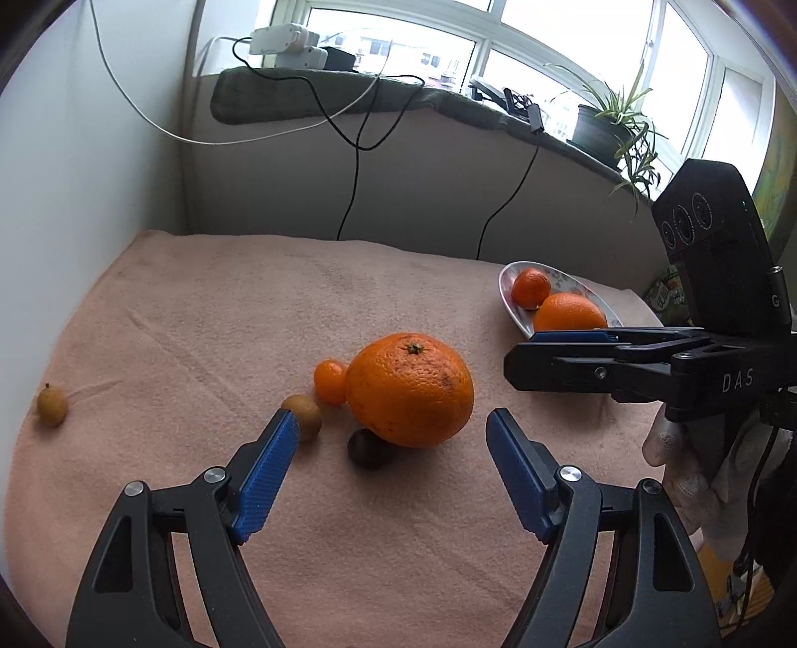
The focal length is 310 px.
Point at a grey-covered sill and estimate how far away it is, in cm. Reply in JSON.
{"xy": [286, 98], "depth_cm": 30.3}
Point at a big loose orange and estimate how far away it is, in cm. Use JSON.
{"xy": [410, 389], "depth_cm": 14.6}
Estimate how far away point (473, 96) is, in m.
0.641
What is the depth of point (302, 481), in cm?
15.0
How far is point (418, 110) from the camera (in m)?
0.345
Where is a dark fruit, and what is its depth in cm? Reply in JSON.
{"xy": [369, 449], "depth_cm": 16.3}
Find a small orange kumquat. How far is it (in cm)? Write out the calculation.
Pixel: (330, 382)
Edges: (329, 404), (331, 358)
Size in pixels = sqrt((331 - 329)^2 + (404 - 358)^2) = 46 px
True size: about 2.9 cm
Distance = focal length * true size / size in pixels = 310 * 2.9 / 46 = 19.5 cm
